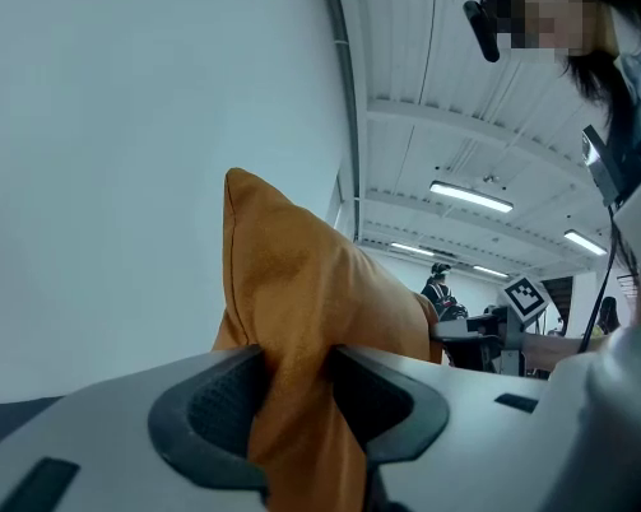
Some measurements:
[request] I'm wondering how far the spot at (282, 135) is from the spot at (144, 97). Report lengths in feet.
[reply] 2.0 feet.
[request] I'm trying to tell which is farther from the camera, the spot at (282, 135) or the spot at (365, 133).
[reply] The spot at (365, 133).
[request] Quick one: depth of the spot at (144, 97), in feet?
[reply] 0.7 feet.
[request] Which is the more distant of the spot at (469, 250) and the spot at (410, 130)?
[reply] The spot at (469, 250).
